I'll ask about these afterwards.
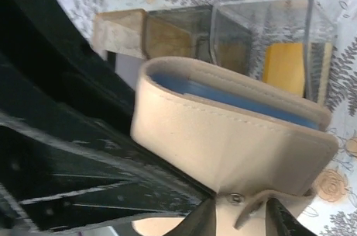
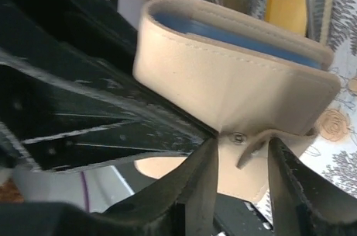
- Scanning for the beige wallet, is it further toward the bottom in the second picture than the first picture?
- no
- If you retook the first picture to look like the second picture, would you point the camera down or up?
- down
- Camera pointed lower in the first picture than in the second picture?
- no
